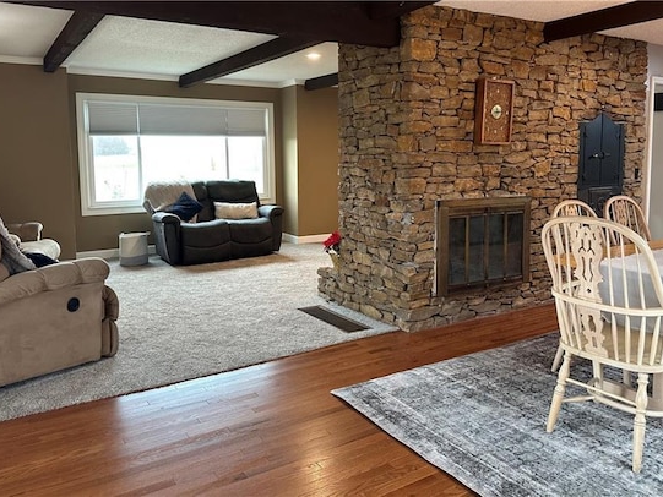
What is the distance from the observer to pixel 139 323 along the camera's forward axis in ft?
14.7

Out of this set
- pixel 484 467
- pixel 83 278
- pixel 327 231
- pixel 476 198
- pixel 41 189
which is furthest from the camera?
pixel 327 231

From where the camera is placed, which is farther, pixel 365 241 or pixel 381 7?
pixel 365 241

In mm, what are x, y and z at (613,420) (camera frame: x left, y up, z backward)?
(-1300, -794, -2718)

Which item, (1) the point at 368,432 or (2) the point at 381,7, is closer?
(1) the point at 368,432

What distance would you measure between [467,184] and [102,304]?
8.73ft

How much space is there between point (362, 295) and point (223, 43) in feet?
8.91

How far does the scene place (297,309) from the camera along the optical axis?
4.83 metres

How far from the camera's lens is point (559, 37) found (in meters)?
4.57

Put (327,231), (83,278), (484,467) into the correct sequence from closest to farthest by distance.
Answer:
(484,467)
(83,278)
(327,231)

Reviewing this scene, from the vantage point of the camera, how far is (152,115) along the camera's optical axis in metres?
7.66

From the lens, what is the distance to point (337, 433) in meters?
2.67

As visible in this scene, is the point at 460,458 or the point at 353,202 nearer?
the point at 460,458

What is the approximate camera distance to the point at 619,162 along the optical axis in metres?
5.34

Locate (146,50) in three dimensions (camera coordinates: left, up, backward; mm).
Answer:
(1840, 1969, -5908)

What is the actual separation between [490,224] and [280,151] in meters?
4.84

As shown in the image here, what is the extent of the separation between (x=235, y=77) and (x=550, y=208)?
4.77 m

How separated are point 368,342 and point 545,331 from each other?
1296 millimetres

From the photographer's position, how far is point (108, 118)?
7.38 metres

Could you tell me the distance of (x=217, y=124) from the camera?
8171mm

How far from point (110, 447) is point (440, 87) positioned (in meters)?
3.11

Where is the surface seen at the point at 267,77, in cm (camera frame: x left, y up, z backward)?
(86, 230, -797)

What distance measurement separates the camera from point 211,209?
25.3 ft
